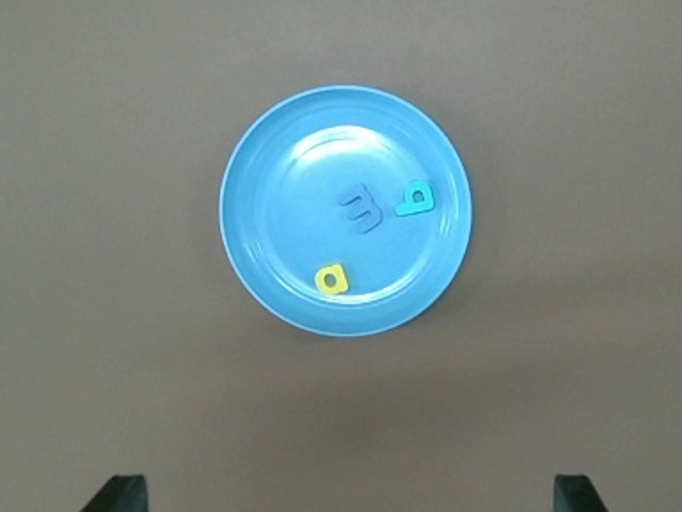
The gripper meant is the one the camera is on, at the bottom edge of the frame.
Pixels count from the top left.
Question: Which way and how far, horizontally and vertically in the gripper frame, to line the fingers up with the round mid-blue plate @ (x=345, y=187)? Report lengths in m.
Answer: Left 0.031 m, up 0.062 m.

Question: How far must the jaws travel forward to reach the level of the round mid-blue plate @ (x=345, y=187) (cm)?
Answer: 39.9 cm.

